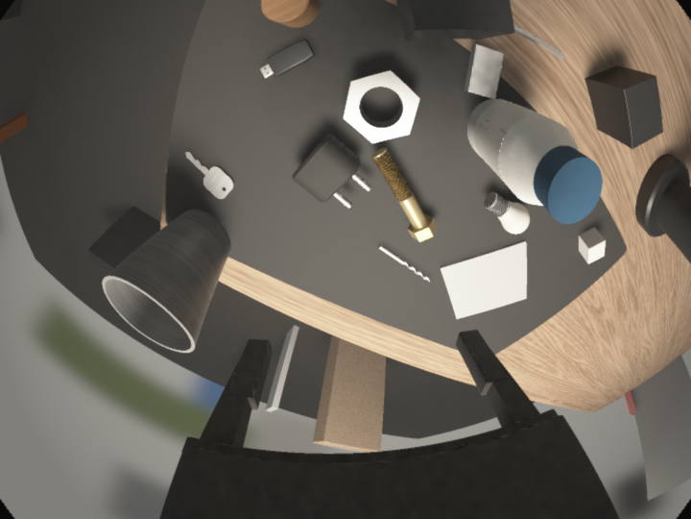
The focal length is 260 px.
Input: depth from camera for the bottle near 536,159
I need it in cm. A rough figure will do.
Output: About 8 cm from the camera.
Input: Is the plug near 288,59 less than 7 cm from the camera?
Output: No
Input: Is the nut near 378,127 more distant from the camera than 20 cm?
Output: No
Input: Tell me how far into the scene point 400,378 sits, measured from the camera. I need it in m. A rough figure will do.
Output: 2.47 m or so.
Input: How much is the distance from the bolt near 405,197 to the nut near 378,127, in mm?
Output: About 52 mm, straight-line.
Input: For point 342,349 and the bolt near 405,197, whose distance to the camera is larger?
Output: Point 342,349 is further away.
